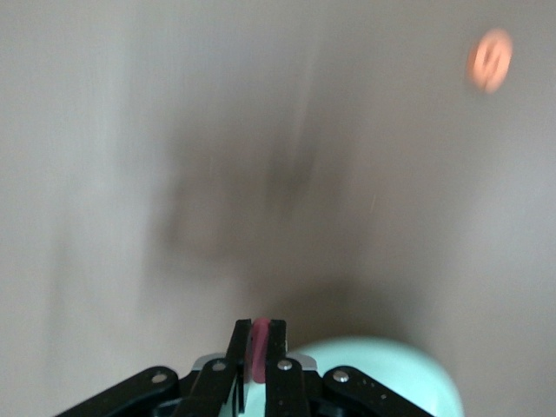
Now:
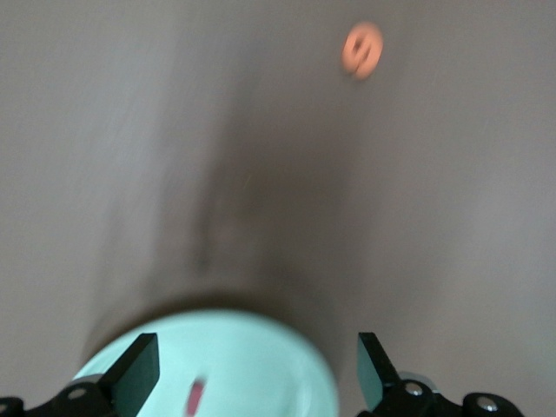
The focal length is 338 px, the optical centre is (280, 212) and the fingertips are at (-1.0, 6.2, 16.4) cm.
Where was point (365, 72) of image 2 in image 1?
[493, 87]
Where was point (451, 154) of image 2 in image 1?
out of view
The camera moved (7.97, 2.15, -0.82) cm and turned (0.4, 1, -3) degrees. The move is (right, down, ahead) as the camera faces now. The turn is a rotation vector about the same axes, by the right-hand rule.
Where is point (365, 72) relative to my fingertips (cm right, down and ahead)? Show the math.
Match in image 1: (493, 87)
Lens distortion: small
Without the rotation = (493, 87) rotated by (-0.4, -1, 3) degrees = (490, 102)
Disparity in x = 490 − 365 = 125 px
Pixels from centre = 490 − 280 = 210 px
Depth = (focal length × move right − pixels from centre × move ahead) / disparity = (338 × 7.97 − 210 × (-0.82)) / 125 = (2693.86 − (-172.2)) / 125 = 2866.06 / 125 = 22.9 cm
Right of the camera = (x − centre x) × depth / focal length = (365 − 280) × 22.9 / 338 = 5.8 cm
Down from the camera = (y − centre y) × depth / focal length = (72 − 212) × 22.9 / 338 = -9.5 cm
From the fingertips = (right, down, depth) − fingertips = (5.8, -9.5, 22.9) − (-1.0, 6.2, 16.4) = (6.8, -15.7, 6.5) cm
If I closed now, would that point be between the fingertips? no
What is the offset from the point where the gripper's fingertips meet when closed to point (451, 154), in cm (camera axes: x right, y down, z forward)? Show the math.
Match in image 1: out of view, so can't triangulate
Depth by eye ≈ 25.3 cm
Right of the camera = (x − centre x) × depth / focal length = (451 − 280) × 25.3 / 338 = 12.8 cm
Down from the camera = (y − centre y) × depth / focal length = (154 − 212) × 25.3 / 338 = -4.3 cm
From the fingertips = (right, down, depth) − fingertips = (12.8, -4.3, 25.3) − (-1.0, 6.2, 16.4) = (13.8, -10.5, 8.9) cm
If I closed now, would that point be between the fingertips? no
